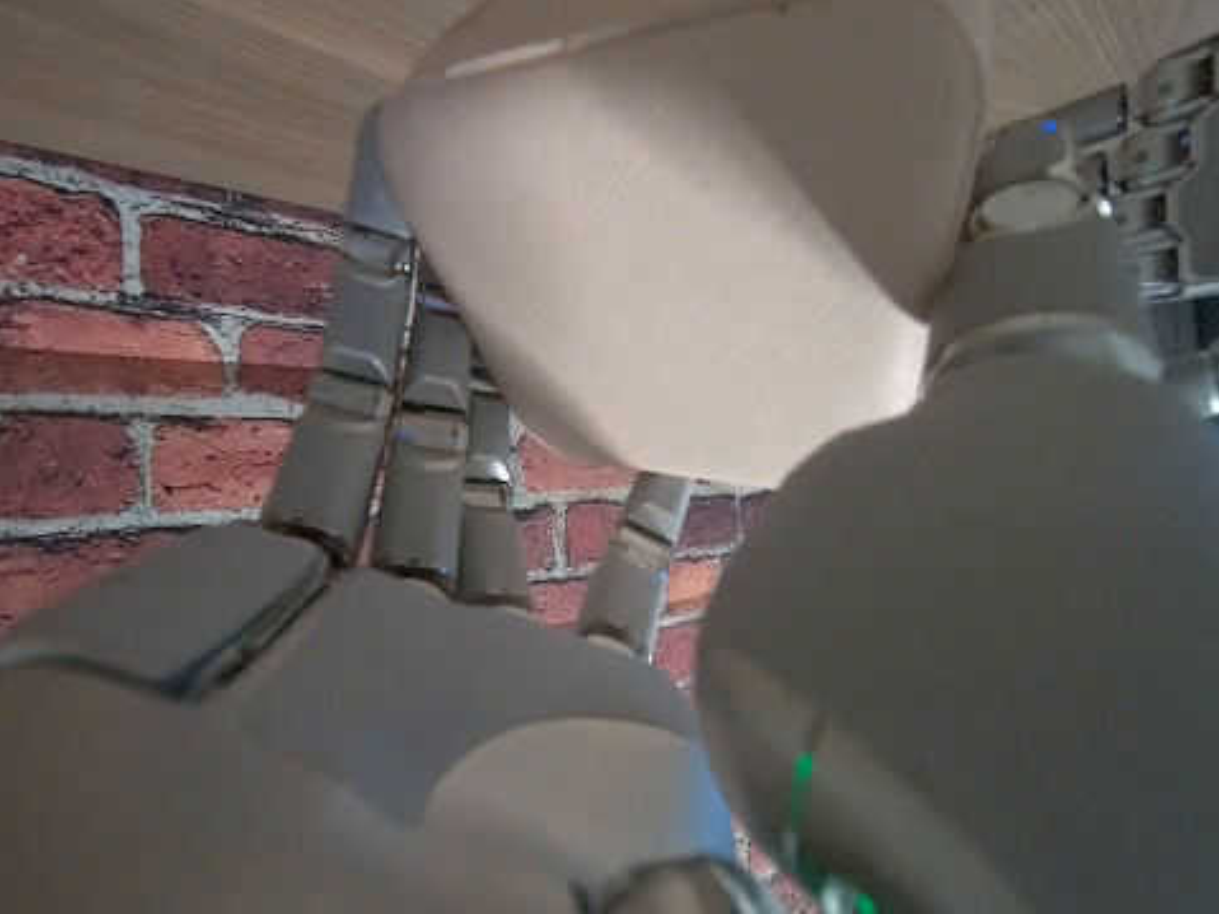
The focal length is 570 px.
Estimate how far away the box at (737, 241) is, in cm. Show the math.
True span ~ 8.8 cm
Edges: (418, 241), (955, 241)
Apparent span = 955 - 418 = 537 px
Distance from the camera = focal length * true span / apparent span = 570 * 8.8 / 537 = 9.3 cm
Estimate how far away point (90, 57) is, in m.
0.276
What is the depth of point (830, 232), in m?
0.081
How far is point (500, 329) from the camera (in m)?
0.118
